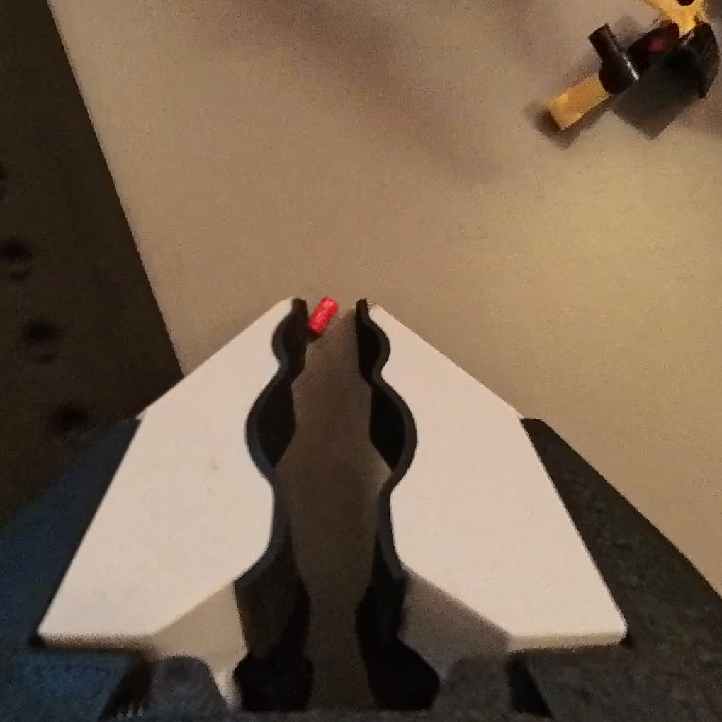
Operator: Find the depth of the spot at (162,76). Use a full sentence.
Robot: The z-distance from the camera to the spot at (162,76) is 162 millimetres.
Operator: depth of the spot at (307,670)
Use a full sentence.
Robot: By my estimate, the spot at (307,670) is 143 millimetres from the camera.
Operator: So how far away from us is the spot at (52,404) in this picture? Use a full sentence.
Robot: The distance from the camera to the spot at (52,404) comes out to 128 millimetres.
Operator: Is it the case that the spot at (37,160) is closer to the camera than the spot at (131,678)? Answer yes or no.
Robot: No
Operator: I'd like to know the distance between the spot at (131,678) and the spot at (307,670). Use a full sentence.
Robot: Taking depth into account, the spot at (131,678) and the spot at (307,670) are 95 millimetres apart.
